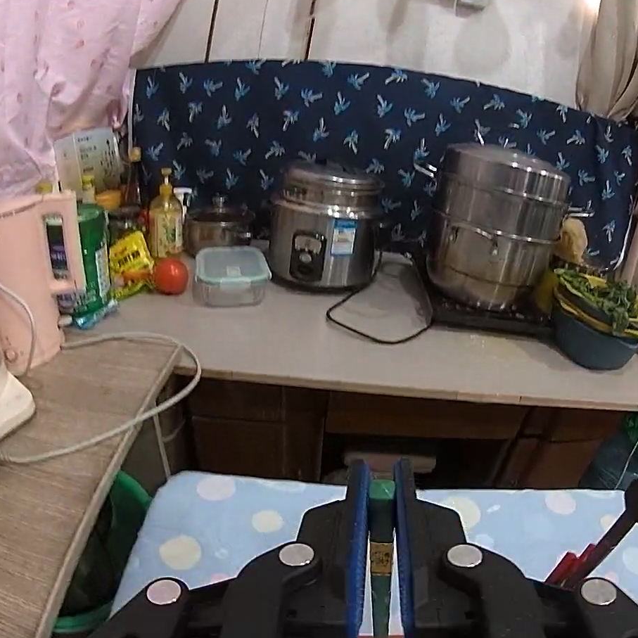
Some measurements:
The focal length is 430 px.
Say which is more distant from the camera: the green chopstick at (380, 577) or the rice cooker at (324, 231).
rice cooker
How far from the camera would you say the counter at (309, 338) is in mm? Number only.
758
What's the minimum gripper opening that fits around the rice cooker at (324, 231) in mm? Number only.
230
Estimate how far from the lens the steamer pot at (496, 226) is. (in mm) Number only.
769
